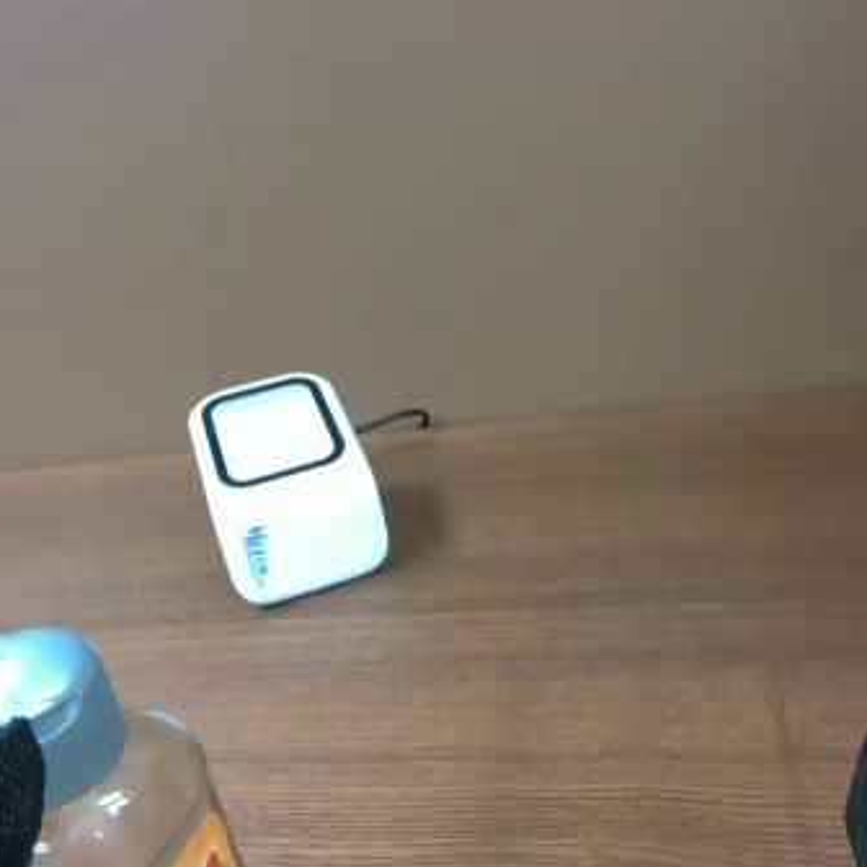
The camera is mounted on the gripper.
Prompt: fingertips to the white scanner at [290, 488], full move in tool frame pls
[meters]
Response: Left 0.086 meters, down 0.129 meters and forward 0.332 meters.

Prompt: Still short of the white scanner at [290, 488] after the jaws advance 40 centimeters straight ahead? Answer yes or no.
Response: No.

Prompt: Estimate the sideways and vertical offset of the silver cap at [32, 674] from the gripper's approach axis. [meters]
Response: Left 0.080 meters and down 0.032 meters.

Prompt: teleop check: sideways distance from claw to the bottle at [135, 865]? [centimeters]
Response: Left 6.3 centimeters.

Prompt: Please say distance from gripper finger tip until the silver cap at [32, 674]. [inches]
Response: 4.0 inches.

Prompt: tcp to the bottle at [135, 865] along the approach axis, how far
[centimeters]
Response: 4.8 centimeters.

